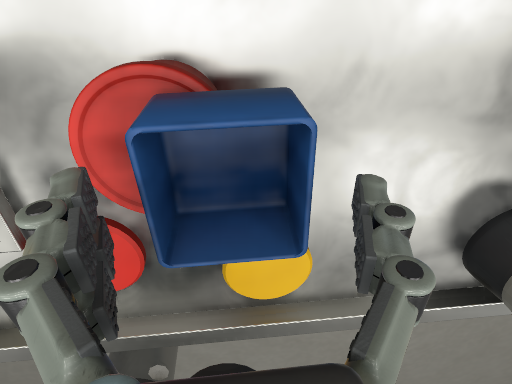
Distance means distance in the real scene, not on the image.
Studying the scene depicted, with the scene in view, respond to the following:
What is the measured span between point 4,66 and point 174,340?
282mm

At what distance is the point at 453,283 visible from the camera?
1.166 feet

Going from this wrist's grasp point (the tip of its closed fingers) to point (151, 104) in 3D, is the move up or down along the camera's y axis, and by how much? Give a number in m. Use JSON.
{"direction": "up", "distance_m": 0.043}

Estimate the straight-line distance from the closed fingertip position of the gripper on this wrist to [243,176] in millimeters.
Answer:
38

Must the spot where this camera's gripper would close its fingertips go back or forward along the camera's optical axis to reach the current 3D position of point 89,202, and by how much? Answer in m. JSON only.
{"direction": "back", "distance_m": 0.023}

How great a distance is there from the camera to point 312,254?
0.311m

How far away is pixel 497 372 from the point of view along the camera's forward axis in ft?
7.680

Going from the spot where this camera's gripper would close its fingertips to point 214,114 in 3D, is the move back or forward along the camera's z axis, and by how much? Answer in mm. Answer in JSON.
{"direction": "back", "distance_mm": 22}

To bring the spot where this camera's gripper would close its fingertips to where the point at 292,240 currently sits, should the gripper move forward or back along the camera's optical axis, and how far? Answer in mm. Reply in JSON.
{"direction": "forward", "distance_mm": 20}

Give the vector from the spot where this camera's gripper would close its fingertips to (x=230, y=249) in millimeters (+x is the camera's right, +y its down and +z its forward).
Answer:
(-1, 27, 16)

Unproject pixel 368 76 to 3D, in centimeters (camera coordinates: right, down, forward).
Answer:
(8.1, -8.3, 22.1)

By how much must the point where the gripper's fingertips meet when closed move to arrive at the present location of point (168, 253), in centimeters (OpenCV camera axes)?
(-3.3, 2.8, 1.3)

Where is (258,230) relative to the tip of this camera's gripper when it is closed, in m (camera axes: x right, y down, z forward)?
(0.013, 0.018, 0.028)

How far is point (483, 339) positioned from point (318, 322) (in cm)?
242.5

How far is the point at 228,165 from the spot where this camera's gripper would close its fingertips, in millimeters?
36

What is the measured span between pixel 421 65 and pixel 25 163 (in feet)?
0.992

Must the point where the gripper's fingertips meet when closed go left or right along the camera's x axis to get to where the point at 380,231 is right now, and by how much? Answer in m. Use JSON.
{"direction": "right", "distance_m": 0.056}

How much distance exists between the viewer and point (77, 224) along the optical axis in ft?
0.317

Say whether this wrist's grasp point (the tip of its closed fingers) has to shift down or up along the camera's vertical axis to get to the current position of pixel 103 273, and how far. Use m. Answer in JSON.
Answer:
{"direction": "down", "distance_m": 0.027}

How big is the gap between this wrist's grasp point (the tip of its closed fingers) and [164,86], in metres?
0.068
